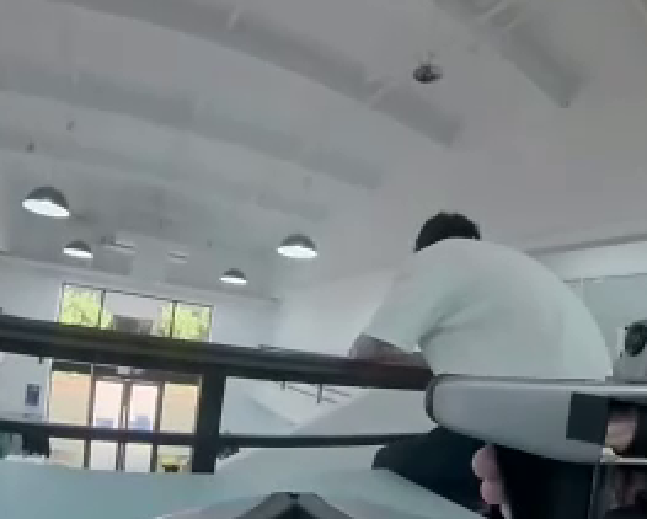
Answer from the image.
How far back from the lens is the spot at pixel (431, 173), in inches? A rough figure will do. 182
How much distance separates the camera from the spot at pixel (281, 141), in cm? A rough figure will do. 470
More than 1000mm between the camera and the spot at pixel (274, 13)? Yes.
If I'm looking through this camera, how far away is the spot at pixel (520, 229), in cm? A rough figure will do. 361
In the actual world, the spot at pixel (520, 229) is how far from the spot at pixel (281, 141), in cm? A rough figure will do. 299
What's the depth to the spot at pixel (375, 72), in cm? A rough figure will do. 367
